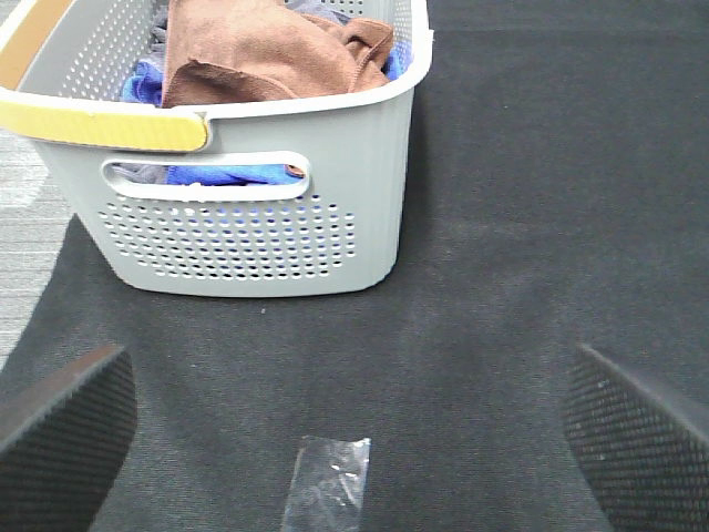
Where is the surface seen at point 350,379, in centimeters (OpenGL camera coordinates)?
(-0.1, -9.7, -38.7)

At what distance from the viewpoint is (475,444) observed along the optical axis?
35.5cm

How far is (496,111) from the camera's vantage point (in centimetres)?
57.9

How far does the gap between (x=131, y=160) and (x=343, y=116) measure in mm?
123

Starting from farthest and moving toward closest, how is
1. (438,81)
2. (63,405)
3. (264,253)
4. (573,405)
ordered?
1. (438,81)
2. (264,253)
3. (573,405)
4. (63,405)

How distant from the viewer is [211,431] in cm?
36.6

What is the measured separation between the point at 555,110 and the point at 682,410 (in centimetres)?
53.6

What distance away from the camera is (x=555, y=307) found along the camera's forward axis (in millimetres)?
420

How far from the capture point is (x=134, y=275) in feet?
1.373

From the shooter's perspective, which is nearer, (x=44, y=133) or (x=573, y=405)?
(x=573, y=405)

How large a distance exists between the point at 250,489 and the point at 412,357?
0.139m

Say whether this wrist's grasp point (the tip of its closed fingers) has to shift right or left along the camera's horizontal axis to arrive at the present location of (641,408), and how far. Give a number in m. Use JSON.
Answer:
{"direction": "right", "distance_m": 0.050}

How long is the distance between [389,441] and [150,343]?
0.192 meters

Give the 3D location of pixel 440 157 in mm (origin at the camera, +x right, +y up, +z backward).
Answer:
(86, 82, -535)

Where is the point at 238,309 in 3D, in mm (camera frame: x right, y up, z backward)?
(-89, -53, -429)

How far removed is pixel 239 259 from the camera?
0.389 meters

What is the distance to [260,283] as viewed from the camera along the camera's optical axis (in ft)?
1.346

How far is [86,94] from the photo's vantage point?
0.429 m

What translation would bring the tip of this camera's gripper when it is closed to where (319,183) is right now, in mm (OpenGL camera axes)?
(-20, 67, -208)

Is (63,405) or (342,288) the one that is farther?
(342,288)

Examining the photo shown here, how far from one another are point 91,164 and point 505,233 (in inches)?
12.69

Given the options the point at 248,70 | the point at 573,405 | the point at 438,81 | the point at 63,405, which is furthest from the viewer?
the point at 438,81

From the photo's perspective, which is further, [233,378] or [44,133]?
[233,378]

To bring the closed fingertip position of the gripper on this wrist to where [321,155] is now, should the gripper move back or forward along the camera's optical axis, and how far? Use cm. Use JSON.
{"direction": "forward", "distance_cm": 19.0}

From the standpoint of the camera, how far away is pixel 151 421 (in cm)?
37.2

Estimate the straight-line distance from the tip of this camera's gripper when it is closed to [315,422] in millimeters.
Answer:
264

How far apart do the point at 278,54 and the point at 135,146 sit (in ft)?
0.762
